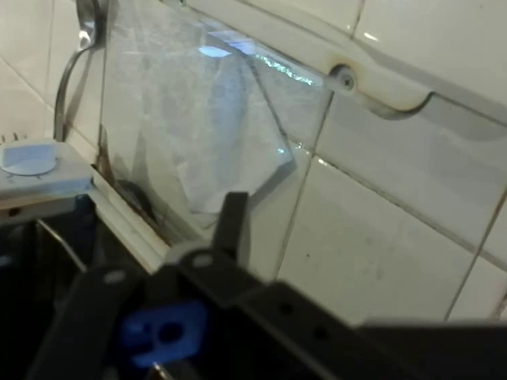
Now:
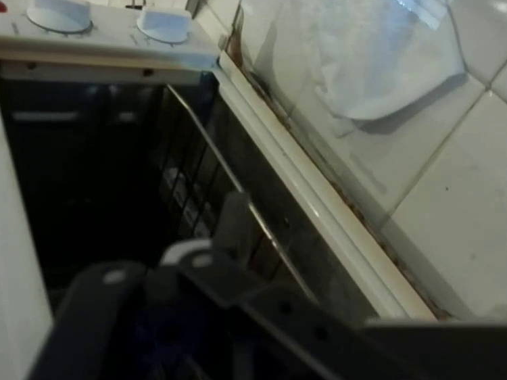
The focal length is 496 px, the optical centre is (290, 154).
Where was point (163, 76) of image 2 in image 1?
[32, 211]
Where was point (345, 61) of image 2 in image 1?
[194, 158]
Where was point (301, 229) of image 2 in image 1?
hidden
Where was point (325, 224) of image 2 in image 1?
hidden
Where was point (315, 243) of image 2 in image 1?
hidden
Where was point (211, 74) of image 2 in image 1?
[86, 196]
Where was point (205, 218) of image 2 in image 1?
hidden
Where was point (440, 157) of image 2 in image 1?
[297, 228]
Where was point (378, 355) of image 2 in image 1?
on the gripper
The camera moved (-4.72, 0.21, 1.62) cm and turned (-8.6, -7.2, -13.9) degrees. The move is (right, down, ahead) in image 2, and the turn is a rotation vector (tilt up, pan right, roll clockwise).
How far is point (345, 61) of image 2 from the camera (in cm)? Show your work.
Same point in image 1: (194, 158)
Lens distortion: small
Corrected for the turn = (194, 158) rotated by (8.6, 7.2, 13.9) degrees = (267, 69)
Shift in x = 267 − 345 = -78 px
Pixels from centre = 267 − 290 = -23 px
Depth = (focal length × move right − pixels from centre × move ahead) / shift = (496 × (-4.72) − (-23) × 1.62) / (-78) = (-2341.12 − (-37.26)) / (-78) = -2303.86 / (-78) = 29.5 cm
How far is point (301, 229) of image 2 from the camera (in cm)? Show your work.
Same point in image 1: hidden, so can't triangulate
Depth ≈ 33.2 cm
